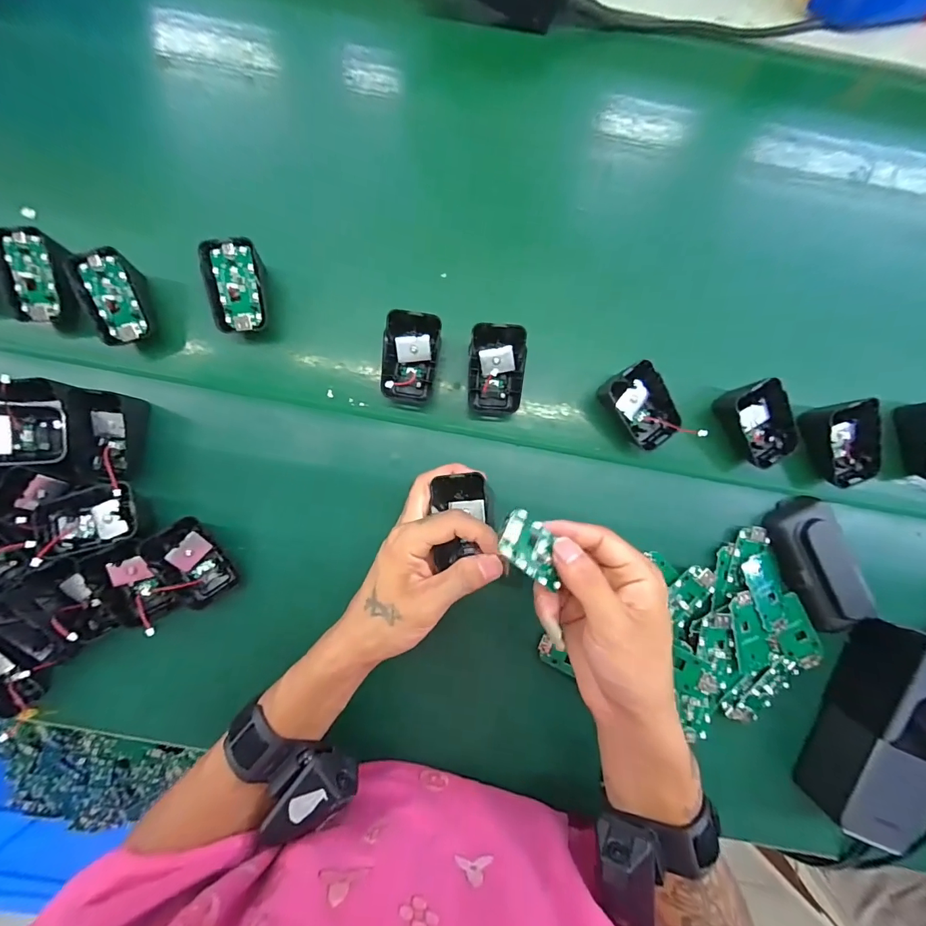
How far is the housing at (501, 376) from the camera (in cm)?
35.0
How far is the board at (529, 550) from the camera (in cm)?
26.3
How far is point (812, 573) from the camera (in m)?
0.332
